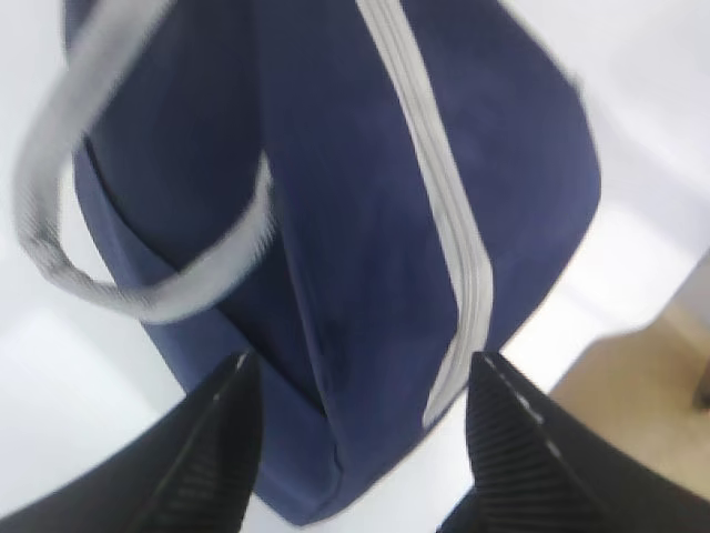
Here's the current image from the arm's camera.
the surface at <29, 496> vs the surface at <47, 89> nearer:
The surface at <29, 496>.
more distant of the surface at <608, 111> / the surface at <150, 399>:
The surface at <608, 111>.
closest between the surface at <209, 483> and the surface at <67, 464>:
The surface at <209, 483>.
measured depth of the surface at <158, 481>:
7.1 centimetres.
